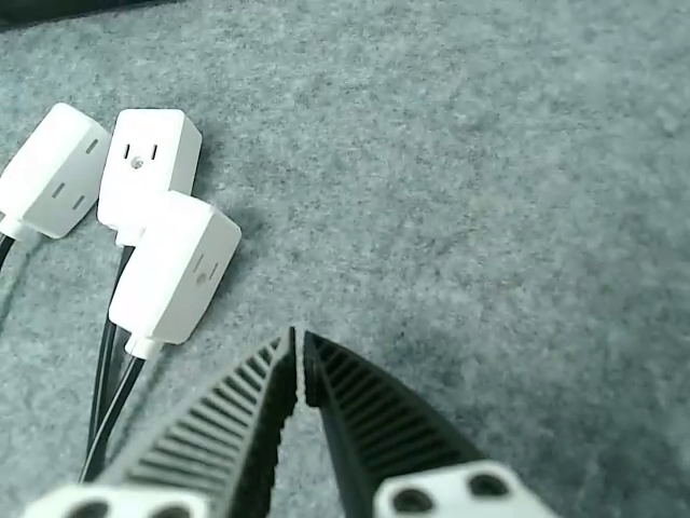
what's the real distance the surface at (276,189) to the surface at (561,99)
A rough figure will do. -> roughly 119 mm
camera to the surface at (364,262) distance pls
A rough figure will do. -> Depth: 181 mm.
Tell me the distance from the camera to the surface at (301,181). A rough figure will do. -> Its depth is about 199 mm.
